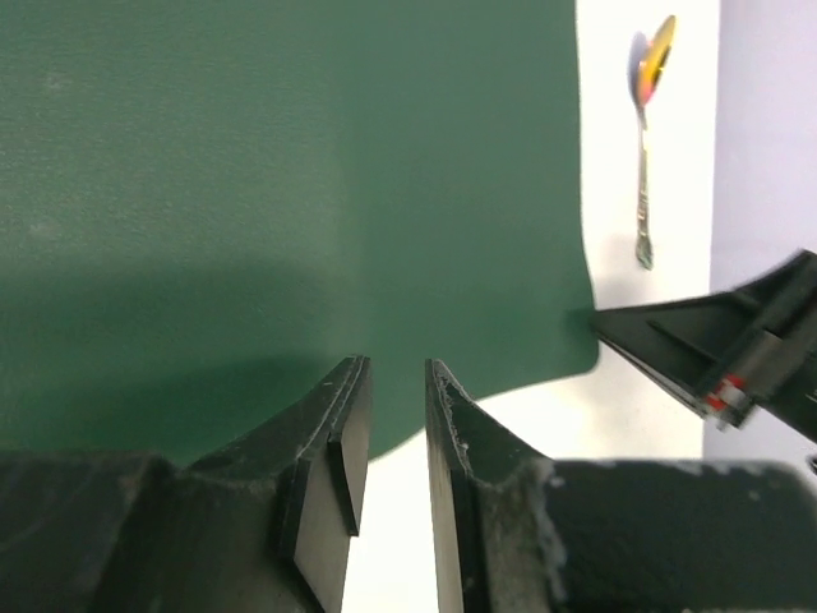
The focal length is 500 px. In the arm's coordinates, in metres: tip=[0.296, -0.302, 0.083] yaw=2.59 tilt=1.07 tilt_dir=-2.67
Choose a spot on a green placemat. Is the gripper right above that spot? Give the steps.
Green placemat: at (253, 192)
Spot straight below the gripper: (282, 344)
Offset right in the picture ≈ -0.013 m
Offset up in the picture ≈ 0.060 m
Picture right, in the arm's axes = (cos(yaw), sin(yaw)) = (cos(2.59), sin(2.59)) = (-0.852, 0.524)
Picture up, in the arm's axes = (-sin(yaw), cos(yaw)) = (-0.524, -0.852)
Move = offset right · picture right + offset up · picture up = -0.013 · (-0.852, 0.524) + 0.060 · (-0.524, -0.852) = (-0.020, -0.058) m
Goal = tip + move = (0.296, -0.302) + (-0.020, -0.058) = (0.276, -0.360) m
Length of the move = √((-0.020)² + (-0.058)²) = 0.061 m
Lined up (within 0.02 m)? 0.061 ≥ 0.02, so no
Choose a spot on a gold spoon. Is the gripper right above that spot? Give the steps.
Gold spoon: at (651, 67)
Spot straight below the gripper: (282, 344)
Offset right in the picture ≈ 0.312 m
Offset up in the picture ≈ 0.200 m
Picture right, in the arm's axes = (cos(yaw), sin(yaw)) = (cos(2.59), sin(2.59)) = (-0.852, 0.524)
Picture up, in the arm's axes = (-sin(yaw), cos(yaw)) = (-0.524, -0.852)
Move = offset right · picture right + offset up · picture up = 0.312 · (-0.852, 0.524) + 0.200 · (-0.524, -0.852) = (-0.371, -0.007) m
Goal = tip + move = (0.296, -0.302) + (-0.371, -0.007) = (-0.075, -0.309) m
Length of the move = √((-0.371)² + (-0.007)²) = 0.371 m
Lined up (within 0.02 m)? 0.371 ≥ 0.02, so no
